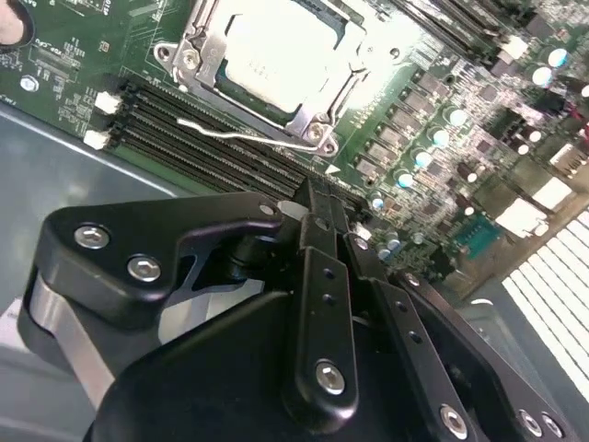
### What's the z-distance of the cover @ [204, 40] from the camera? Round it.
16 cm

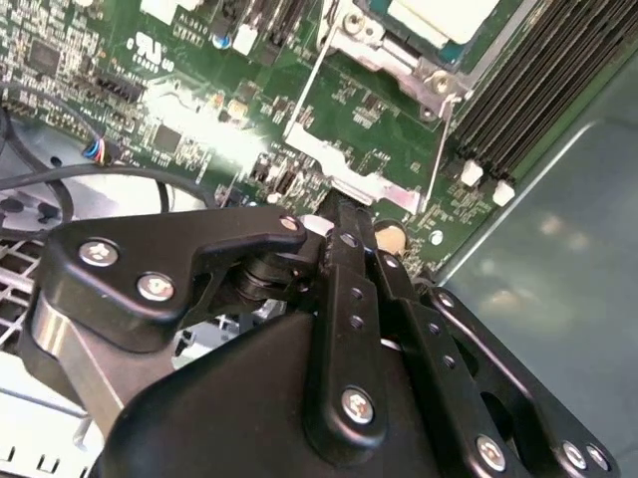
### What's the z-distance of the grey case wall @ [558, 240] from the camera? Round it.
17 cm

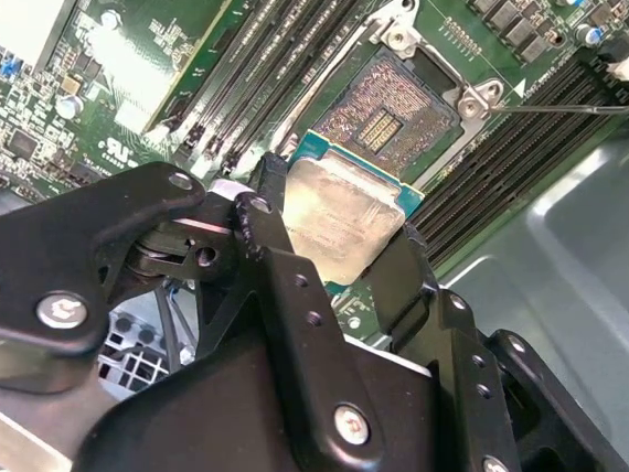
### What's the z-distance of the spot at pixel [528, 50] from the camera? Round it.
19 cm

